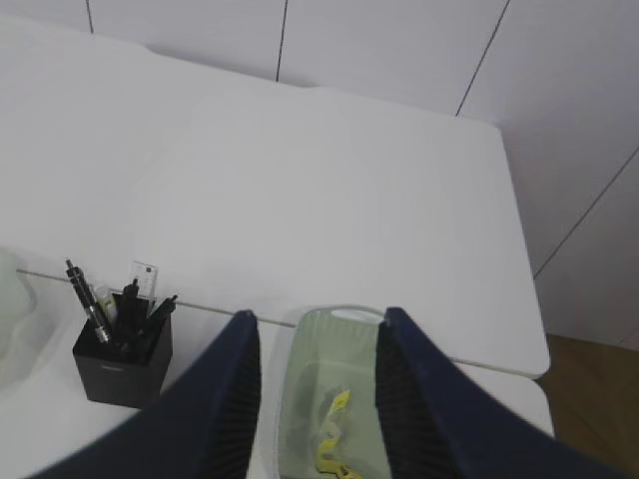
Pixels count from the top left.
<question>Determine whether the spot at pixel (387, 348) is positioned at a distance of less than 20 cm from the camera. Reply YES or NO.</question>
<answer>YES</answer>
<question>Tell me if the spot at pixel (202, 274) is nearer to the camera than 30 cm. Reply YES or NO.</question>
<answer>NO</answer>
<question>At what distance from the camera does the spot at pixel (528, 294) appear (cm)?</question>
<answer>75.0 cm</answer>
<question>Let me know the depth of the spot at pixel (225, 81). Report lengths in cm.</question>
<answer>100.2 cm</answer>
<question>Which object, the spot at pixel (538, 198) or the spot at pixel (246, 242), has more distance to the camera?</question>
<answer>the spot at pixel (538, 198)</answer>
<question>In this image, is the spot at pixel (268, 283) over 40 cm away from the camera? Reply YES or NO.</question>
<answer>YES</answer>
<question>Distance between the spot at pixel (268, 283) and the spot at pixel (528, 294) please
Report lengths in cm.</question>
<answer>39.6 cm</answer>
